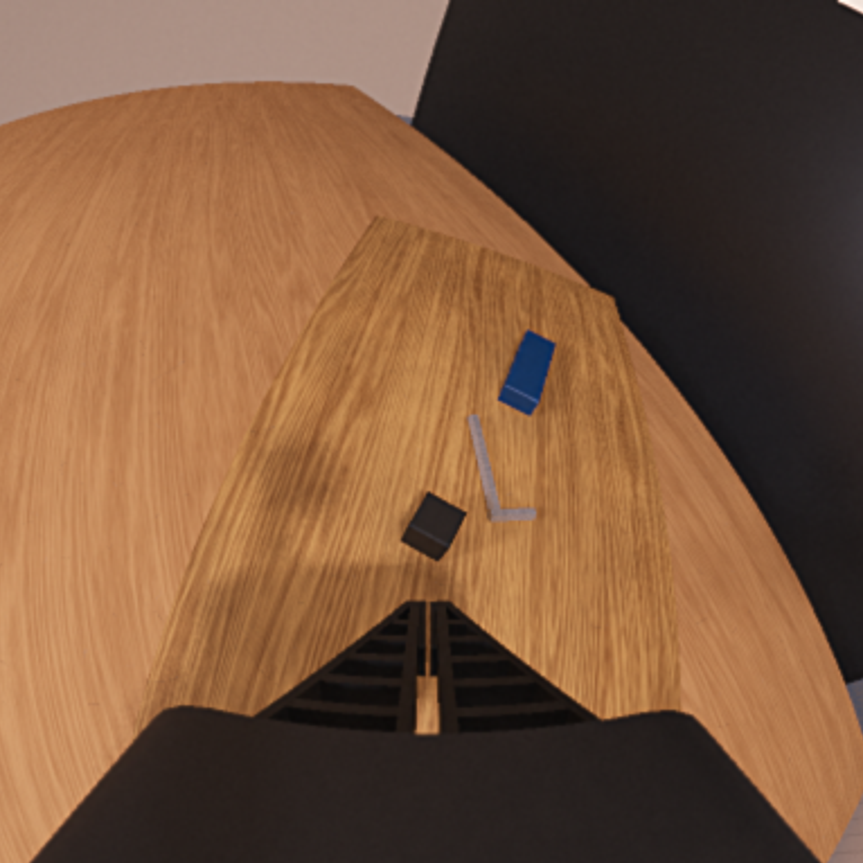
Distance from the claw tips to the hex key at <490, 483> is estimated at 14.2 centimetres.
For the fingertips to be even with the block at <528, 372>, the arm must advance 19.7 centimetres.
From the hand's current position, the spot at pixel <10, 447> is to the left.
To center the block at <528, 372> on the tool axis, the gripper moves 7.8 centimetres right and 10.1 centimetres up.
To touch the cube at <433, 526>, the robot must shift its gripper 0.3 centimetres right, 0.9 centimetres up and 8.6 centimetres forward.
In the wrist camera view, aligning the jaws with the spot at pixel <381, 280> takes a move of 4.5 centimetres left and 19.4 centimetres up.
